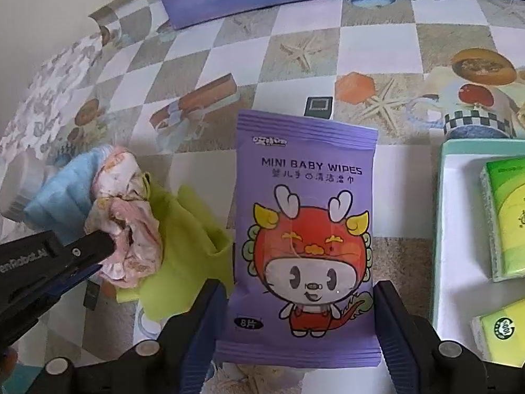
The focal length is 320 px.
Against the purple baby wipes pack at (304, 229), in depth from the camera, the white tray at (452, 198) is farther.
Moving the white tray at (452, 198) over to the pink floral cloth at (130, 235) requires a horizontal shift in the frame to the left.
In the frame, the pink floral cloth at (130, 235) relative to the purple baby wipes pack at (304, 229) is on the left.
